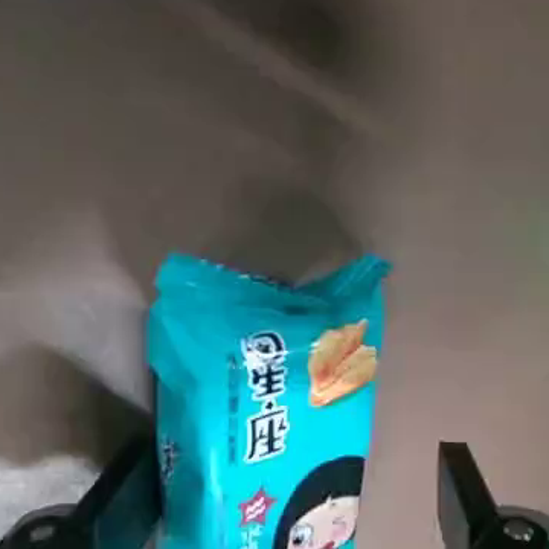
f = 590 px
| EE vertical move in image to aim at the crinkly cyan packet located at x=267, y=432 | up |
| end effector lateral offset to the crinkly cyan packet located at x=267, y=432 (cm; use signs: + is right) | -0.6 |
